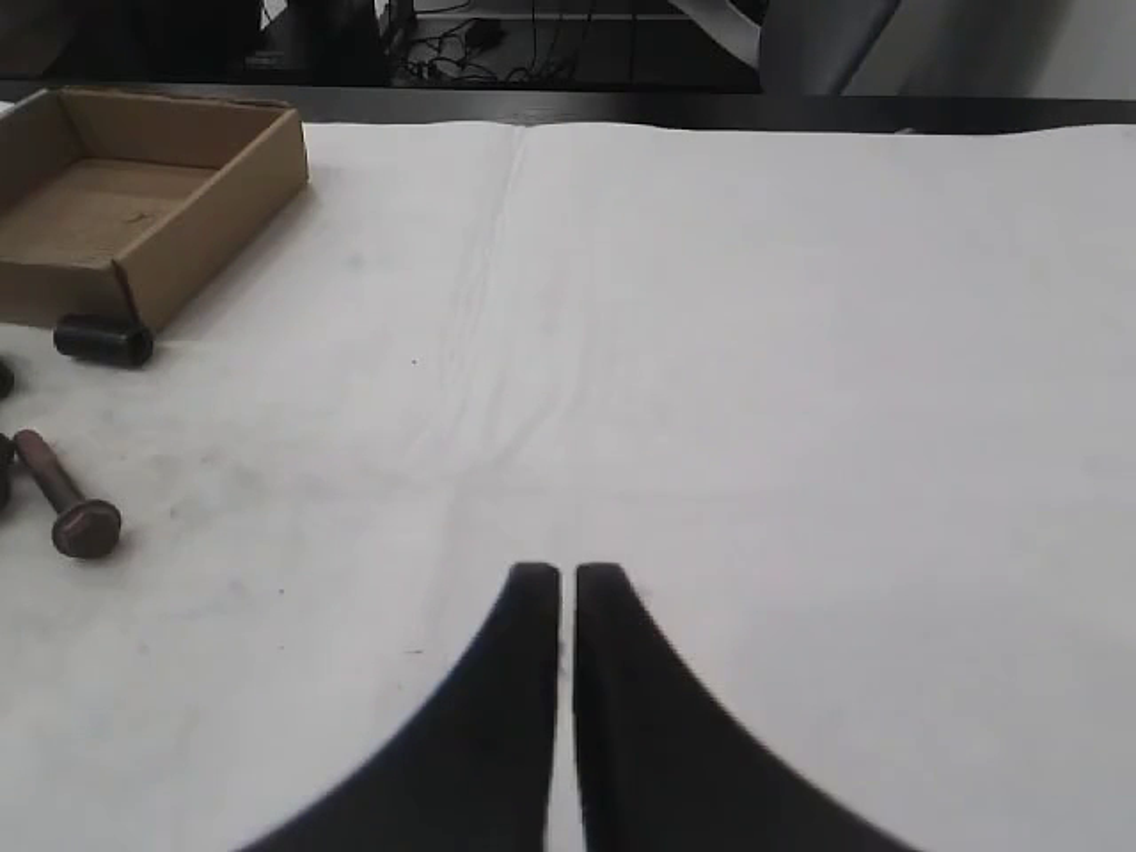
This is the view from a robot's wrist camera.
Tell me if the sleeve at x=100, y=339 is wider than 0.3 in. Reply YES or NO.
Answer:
YES
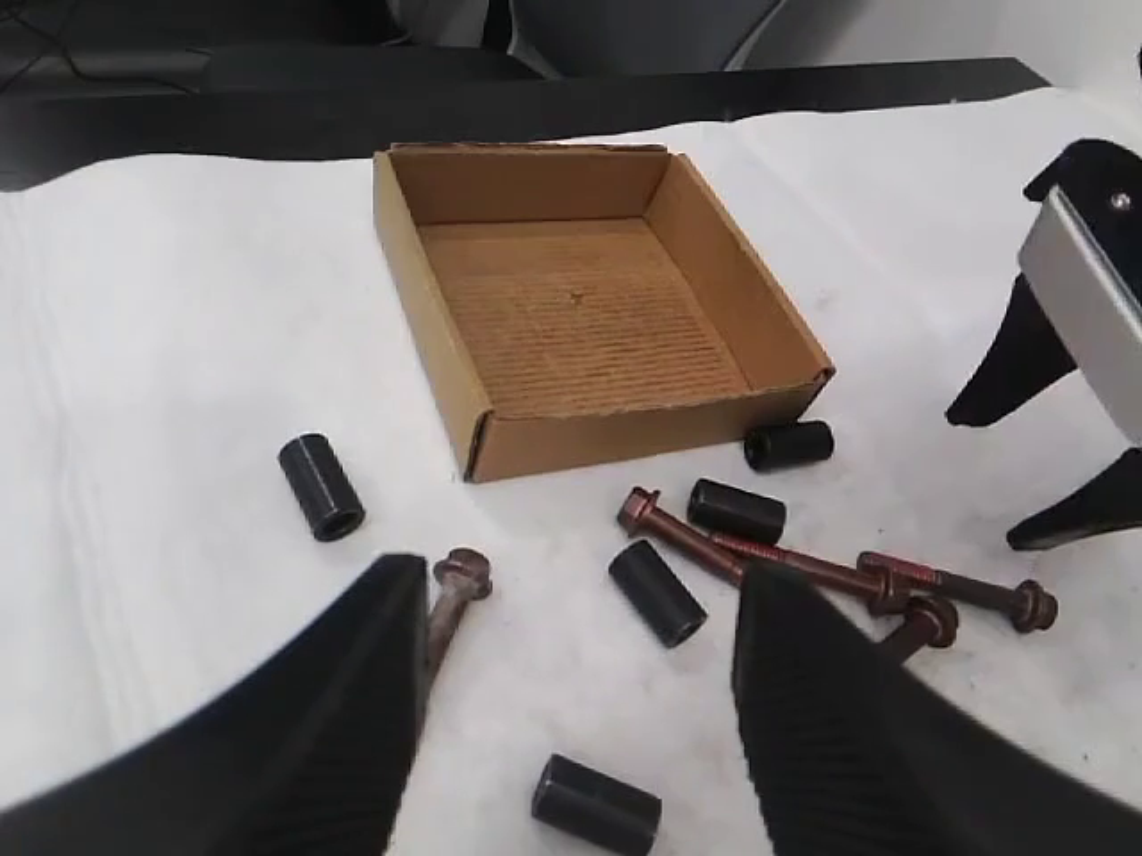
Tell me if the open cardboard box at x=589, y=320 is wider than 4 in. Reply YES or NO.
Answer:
YES
